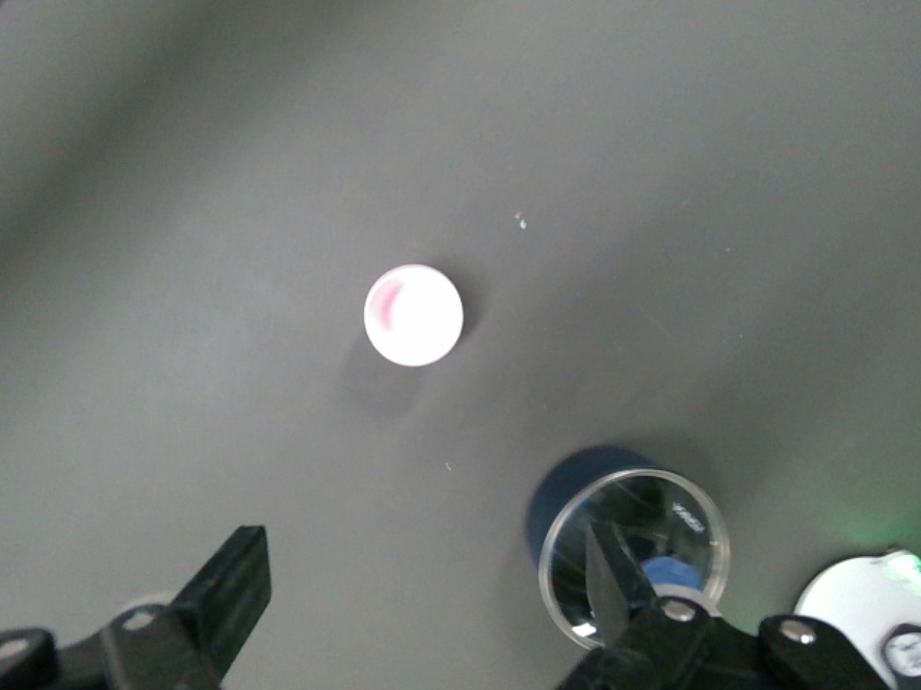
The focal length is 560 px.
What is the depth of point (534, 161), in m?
0.514
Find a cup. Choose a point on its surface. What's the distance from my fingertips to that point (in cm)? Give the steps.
Where the fingertips would meet: pixel (430, 561), depth: about 16.4 cm
Cup: pixel (415, 316), depth: about 48.3 cm
Ahead = object depth - fingertip depth = 48.3 - 16.4 = 31.9 cm
Right of the fingertips: about -3.3 cm
Down from the fingertips: about -9.2 cm
Total distance = sqrt(ahead^2 + right^2 + down^2) = sqrt(31.9^2 + (-3.3)^2 + (-9.2)^2) = 33.4 cm
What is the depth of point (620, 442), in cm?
55.6
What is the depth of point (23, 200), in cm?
45.8
